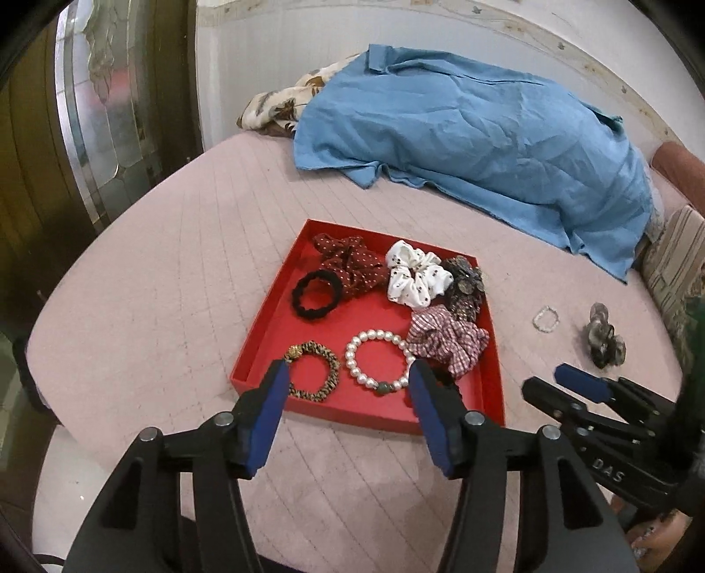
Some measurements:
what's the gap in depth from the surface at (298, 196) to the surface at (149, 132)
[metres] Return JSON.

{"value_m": 0.170}

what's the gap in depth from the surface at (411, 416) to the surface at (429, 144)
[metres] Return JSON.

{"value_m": 0.271}

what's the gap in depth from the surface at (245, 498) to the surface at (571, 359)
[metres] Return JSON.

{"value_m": 0.123}

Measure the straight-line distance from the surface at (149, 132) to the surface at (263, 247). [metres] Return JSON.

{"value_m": 0.830}

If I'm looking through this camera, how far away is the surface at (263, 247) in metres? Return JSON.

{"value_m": 0.353}

